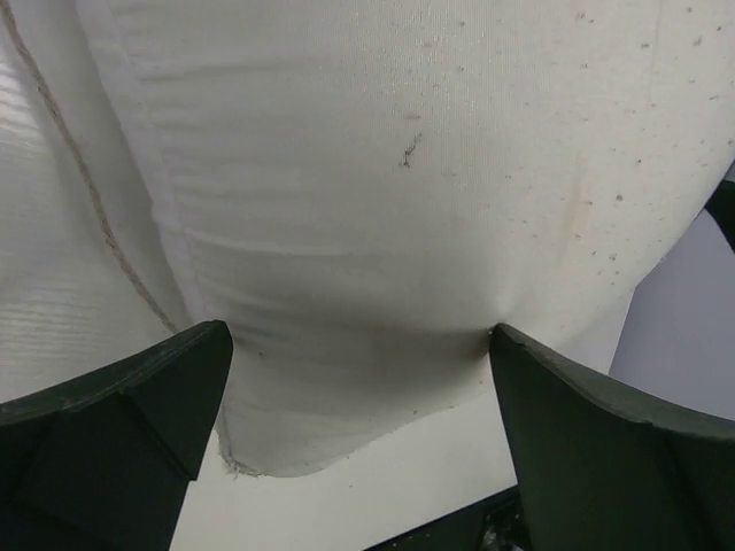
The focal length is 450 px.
Query: Forward distance along the gripper's axis, fingertips to the pillow at [379, 183]?
Result: ~13 millimeters
Query: how much left or right till im lined up with the pillow at [379, 183]
Result: right: 6 millimeters
